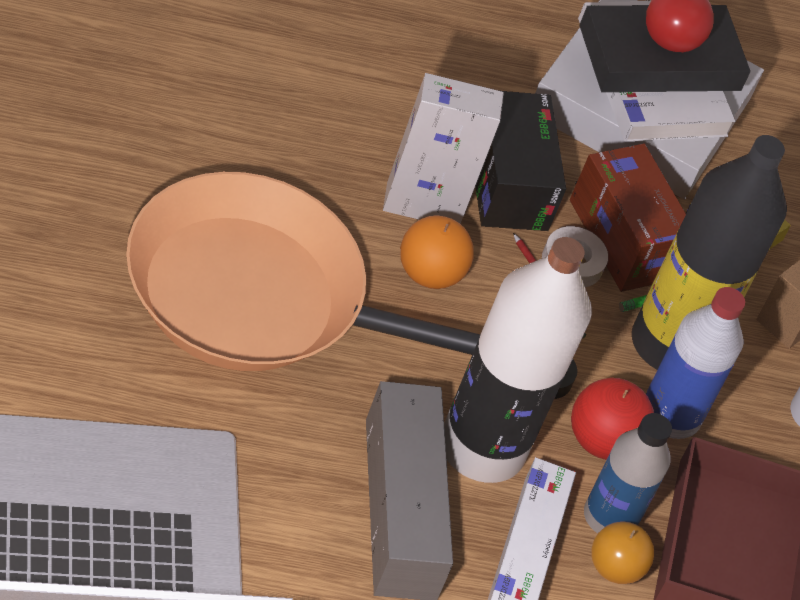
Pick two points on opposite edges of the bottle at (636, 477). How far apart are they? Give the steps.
Physical size ≈ 5.5 cm
Edges: (605, 462), (657, 488)
Size in pixels = √((657 − 605)² + (488 − 462)²) = 58 px
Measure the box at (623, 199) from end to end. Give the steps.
Physical size ≈ 13.5 cm
Edges: (597, 153), (660, 266)
Size in pixels = √((660 − 597)² + (266 − 153)²) = 129 px
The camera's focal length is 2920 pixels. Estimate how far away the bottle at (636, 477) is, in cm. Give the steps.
Distance = focal length × physical size / size in pixels = 2920 × 5.5 / 58 = 276.9 cm
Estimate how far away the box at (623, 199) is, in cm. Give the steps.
Distance = focal length × physical size / size in pixels = 2920 × 13.5 / 129 = 305.6 cm
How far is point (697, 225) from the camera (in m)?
2.823
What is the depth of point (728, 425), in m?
2.949
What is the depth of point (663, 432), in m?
2.727
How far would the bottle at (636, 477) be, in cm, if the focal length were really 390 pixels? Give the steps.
Distance = focal length × physical size / size in pixels = 390 × 5.5 / 58 = 37.0 cm
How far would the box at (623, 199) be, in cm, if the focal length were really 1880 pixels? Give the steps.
Distance = focal length × physical size / size in pixels = 1880 × 13.5 / 129 = 196.7 cm
